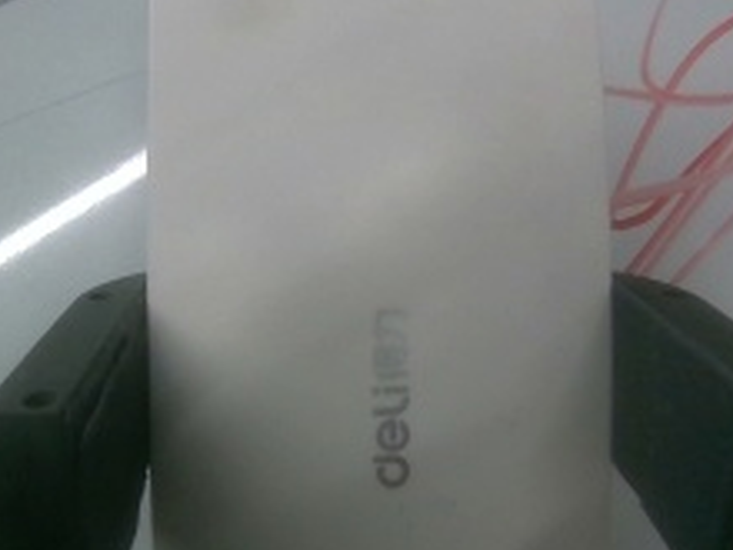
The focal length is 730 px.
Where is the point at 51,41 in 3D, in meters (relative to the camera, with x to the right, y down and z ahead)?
(-0.051, -0.038, 0.114)

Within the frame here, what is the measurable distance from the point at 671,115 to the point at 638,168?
11mm

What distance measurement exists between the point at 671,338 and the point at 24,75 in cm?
10.3

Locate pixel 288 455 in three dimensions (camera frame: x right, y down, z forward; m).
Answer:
(-0.010, 0.022, 0.089)

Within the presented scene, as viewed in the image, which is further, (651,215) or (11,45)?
(651,215)

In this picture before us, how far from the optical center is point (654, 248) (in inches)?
5.33

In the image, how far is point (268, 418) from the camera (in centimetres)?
8.8

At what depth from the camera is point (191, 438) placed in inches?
3.46

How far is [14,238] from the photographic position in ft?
0.376

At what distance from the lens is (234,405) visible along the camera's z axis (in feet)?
0.290

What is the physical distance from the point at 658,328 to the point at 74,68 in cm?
9.5

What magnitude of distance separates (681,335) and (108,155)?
89mm

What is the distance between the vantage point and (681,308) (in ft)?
0.296

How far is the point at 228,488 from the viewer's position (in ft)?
0.289

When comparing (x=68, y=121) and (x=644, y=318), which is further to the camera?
(x=68, y=121)

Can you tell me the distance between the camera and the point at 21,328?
0.115 metres
